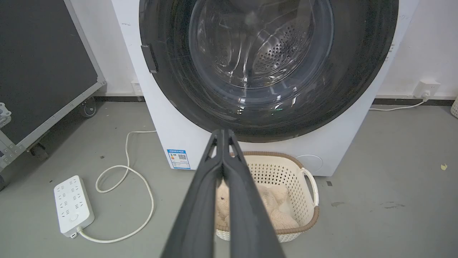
- Would a 55 millimeters slot accommodate the power strip at (75,214) widthwise? Format: JSON
- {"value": false}
- Tell me: the white washing machine at (266,68) or the cream perforated basket at (276,168), which is nearer the camera? Format: JSON
- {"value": "white washing machine"}
- What's the camera depth reading for the power strip at (75,214)? Report lengths in mm. Format: JSON
- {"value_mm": 574}
